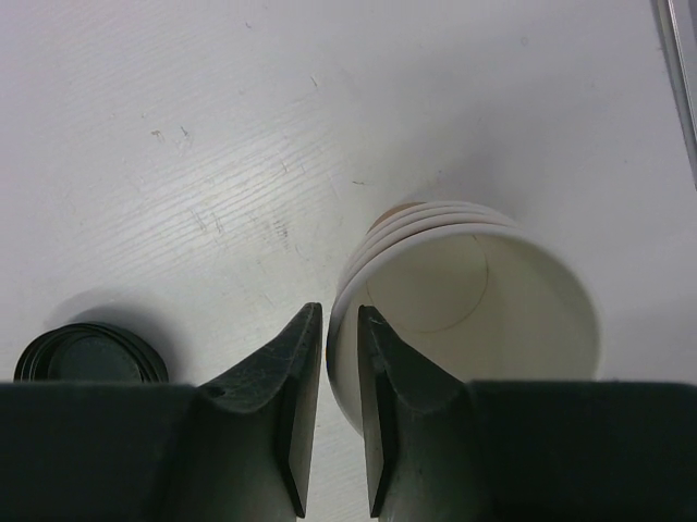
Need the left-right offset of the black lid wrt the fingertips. Left by 15.0 centimetres
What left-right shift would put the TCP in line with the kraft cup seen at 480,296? Right by 6.6 centimetres
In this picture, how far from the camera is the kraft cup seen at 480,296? 20.1 centimetres
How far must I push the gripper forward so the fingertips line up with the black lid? 4.5 centimetres
